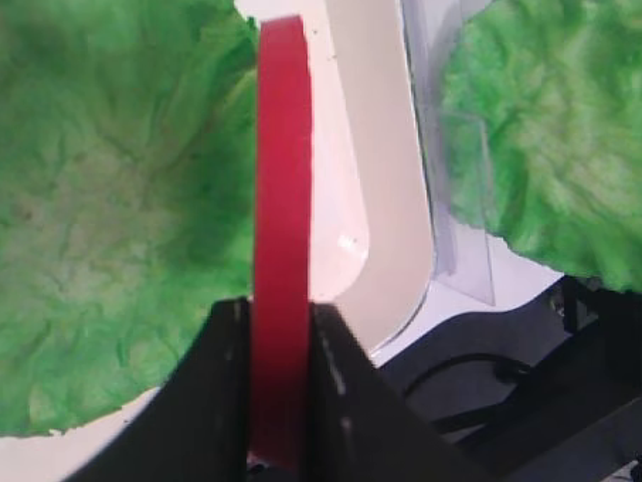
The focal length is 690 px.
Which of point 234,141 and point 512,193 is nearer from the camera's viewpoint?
point 234,141

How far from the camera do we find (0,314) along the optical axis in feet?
0.53

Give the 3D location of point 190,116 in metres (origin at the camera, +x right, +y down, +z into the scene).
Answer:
(-0.033, -0.032, 0.174)

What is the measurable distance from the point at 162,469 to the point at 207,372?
22 millimetres

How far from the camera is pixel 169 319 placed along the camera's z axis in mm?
194

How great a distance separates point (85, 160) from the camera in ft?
0.54

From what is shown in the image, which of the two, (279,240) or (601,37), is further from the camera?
(601,37)

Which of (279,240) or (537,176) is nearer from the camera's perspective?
(279,240)

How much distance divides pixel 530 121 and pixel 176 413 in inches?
7.96

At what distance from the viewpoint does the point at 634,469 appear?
1.508 ft

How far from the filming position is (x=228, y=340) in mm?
101

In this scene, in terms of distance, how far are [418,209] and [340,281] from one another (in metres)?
0.04

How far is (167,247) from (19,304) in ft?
0.13

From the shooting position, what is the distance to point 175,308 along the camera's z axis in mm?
194

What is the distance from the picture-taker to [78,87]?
0.511ft

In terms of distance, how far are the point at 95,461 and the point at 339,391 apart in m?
0.03

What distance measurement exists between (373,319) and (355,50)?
0.10 meters

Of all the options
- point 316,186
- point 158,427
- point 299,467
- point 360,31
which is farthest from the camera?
point 316,186

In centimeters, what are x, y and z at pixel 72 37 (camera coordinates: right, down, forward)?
(-5.6, -4.6, 15.0)

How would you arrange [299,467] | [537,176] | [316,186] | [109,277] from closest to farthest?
[299,467]
[109,277]
[316,186]
[537,176]

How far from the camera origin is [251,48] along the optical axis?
0.582ft

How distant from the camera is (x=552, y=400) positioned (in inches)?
17.96

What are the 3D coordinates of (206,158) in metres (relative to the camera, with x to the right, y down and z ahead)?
(-0.030, -0.022, 0.181)
